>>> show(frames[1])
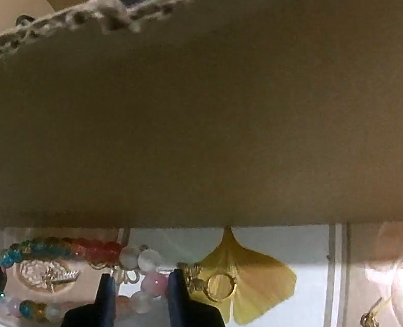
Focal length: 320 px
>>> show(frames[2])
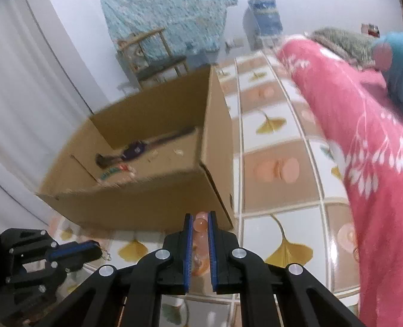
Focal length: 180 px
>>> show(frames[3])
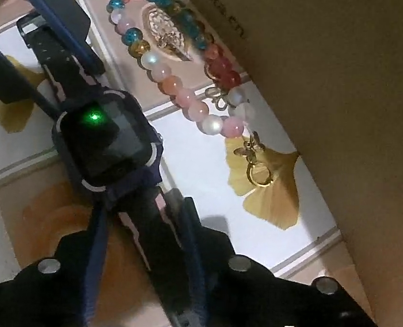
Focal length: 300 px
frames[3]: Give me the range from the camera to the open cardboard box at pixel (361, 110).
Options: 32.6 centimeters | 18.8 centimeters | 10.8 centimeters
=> 10.8 centimeters
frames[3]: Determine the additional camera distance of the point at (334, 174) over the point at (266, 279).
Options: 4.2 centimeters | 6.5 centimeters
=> 6.5 centimeters
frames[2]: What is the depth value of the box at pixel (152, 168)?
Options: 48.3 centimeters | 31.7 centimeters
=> 31.7 centimeters
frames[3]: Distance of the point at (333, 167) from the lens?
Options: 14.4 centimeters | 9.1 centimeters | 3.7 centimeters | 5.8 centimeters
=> 14.4 centimeters
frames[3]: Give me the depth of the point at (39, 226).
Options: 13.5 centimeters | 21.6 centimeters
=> 13.5 centimeters
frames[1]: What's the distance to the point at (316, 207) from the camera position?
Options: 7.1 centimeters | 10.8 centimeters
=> 10.8 centimeters
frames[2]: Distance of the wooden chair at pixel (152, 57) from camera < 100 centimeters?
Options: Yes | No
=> No
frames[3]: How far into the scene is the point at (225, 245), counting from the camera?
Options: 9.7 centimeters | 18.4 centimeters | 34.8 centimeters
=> 9.7 centimeters
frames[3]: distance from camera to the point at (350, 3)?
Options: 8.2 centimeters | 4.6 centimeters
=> 8.2 centimeters
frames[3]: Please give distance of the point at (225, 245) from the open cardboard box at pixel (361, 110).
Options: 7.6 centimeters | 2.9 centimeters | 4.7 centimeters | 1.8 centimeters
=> 7.6 centimeters
